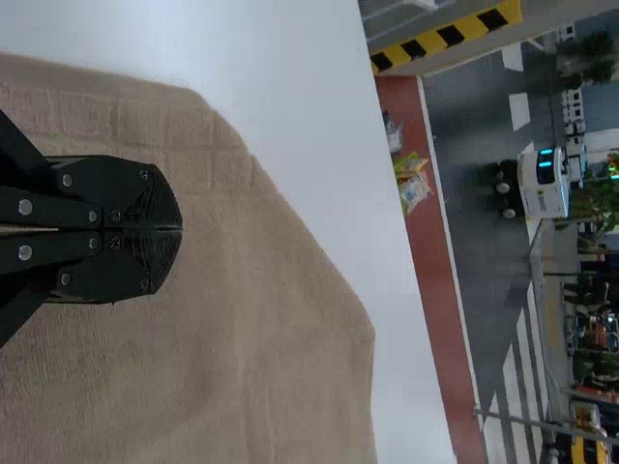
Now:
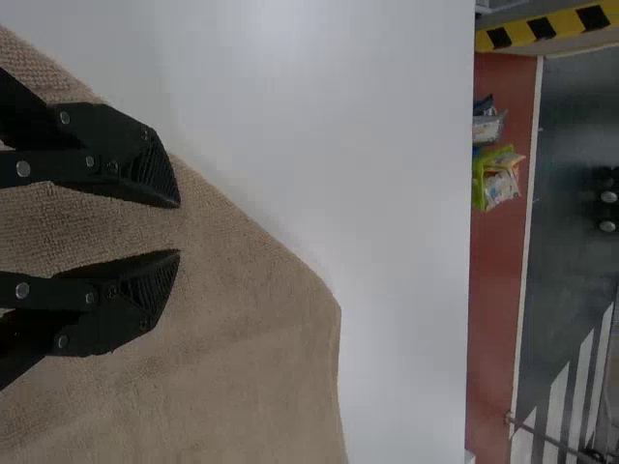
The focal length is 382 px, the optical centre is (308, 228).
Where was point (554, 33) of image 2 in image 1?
[424, 51]
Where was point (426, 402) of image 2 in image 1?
[403, 373]
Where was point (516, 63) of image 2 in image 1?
[401, 83]
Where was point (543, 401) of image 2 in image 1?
[499, 385]
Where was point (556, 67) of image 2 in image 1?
[433, 83]
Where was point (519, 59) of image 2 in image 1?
[402, 79]
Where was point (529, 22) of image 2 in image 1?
[402, 45]
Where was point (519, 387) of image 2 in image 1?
[477, 377]
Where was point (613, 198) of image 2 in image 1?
[507, 188]
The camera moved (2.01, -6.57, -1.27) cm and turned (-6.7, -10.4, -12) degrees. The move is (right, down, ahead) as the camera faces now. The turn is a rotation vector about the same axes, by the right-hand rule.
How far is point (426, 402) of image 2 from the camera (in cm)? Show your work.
Match in image 1: (403, 373)
Lens distortion: small
Without the rotation = (403, 373) rotated by (6.7, 10.4, 12) degrees = (446, 354)
Disparity in y = 354 - 402 = -48 px
Pixels from centre = 354 - 228 = 126 px
Depth = (focal length · move down - pixels from centre · move ahead) / disparity = (382 · (-6.57) - 126 · (-1.27)) / (-48) = (-2509.74 - (-160.02)) / (-48) = -2349.72 / (-48) = 49.0 cm
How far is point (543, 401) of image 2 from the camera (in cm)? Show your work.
Match in image 1: (499, 385)
Lens distortion: small
Without the rotation = (499, 385) rotated by (6.7, 10.4, 12) degrees = (546, 394)
Disparity in y = 394 - 401 = -7 px, too small to triangulate
Depth ≈ 372.0 cm
